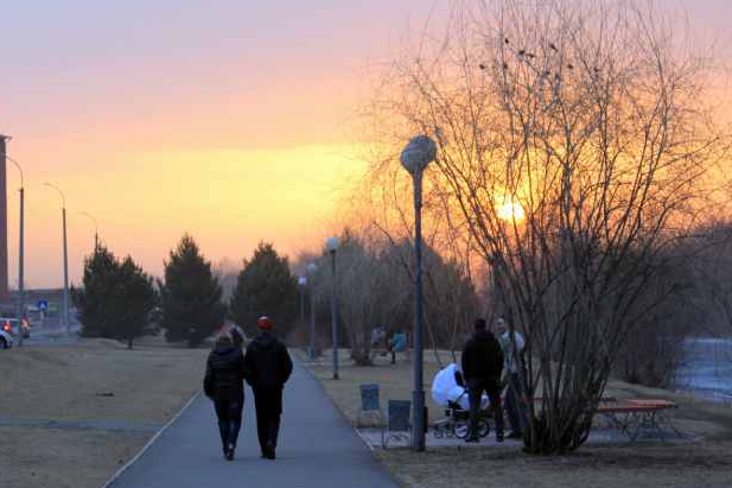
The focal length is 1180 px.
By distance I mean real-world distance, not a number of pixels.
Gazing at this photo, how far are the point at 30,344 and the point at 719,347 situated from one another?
115 feet

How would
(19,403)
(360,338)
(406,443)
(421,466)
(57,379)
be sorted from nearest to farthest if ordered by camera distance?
(421,466) < (406,443) < (19,403) < (57,379) < (360,338)

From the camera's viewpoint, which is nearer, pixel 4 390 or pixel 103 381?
pixel 4 390

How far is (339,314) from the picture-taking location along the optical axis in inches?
2547

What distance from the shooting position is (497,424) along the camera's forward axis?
58.4ft

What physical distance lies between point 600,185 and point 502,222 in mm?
1399

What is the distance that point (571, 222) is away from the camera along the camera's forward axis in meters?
15.6

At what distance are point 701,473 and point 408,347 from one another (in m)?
53.4

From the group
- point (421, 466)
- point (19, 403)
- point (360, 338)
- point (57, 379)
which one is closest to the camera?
point (421, 466)

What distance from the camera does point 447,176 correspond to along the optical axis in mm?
16020

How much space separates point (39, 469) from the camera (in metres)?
15.0

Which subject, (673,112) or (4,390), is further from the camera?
(4,390)

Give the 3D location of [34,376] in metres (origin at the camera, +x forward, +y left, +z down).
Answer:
(35.21, 9.88, 3.97)

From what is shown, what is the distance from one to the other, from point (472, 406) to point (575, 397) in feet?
6.71

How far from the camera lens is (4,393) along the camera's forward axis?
93.2 ft

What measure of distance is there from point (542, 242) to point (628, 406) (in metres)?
3.96

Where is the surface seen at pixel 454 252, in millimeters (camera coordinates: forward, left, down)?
(19095, -1431, 133)

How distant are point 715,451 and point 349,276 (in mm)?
36479

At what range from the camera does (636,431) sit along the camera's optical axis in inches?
724

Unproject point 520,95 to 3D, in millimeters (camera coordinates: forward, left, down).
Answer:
(15563, -2022, -1944)

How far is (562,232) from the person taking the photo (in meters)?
15.5

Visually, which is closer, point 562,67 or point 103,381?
point 562,67

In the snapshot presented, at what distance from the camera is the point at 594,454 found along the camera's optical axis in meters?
16.4
